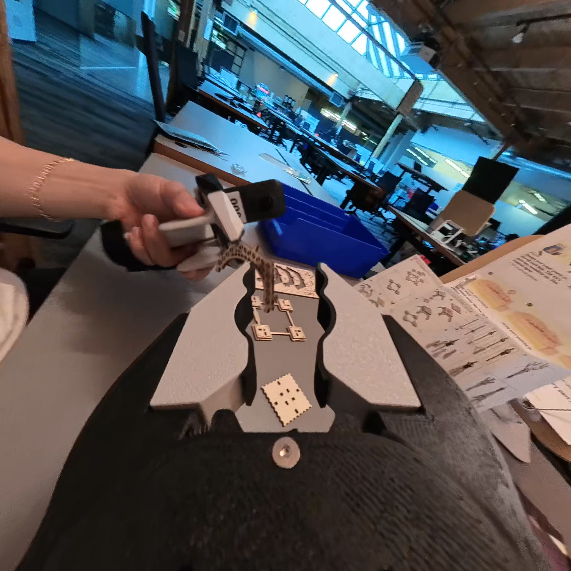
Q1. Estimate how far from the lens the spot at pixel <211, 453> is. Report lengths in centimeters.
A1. Approximately 4.9 centimeters.

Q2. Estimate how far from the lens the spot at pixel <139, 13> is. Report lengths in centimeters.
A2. Approximately 412.0 centimeters.

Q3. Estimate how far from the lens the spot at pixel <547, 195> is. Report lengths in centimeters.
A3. Approximately 474.3 centimeters.

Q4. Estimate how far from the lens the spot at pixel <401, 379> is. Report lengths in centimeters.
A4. Approximately 6.9 centimeters.

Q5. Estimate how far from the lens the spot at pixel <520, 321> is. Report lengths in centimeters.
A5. Approximately 38.6 centimeters.

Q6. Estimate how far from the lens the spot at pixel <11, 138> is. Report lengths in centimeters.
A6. Approximately 62.1 centimeters.

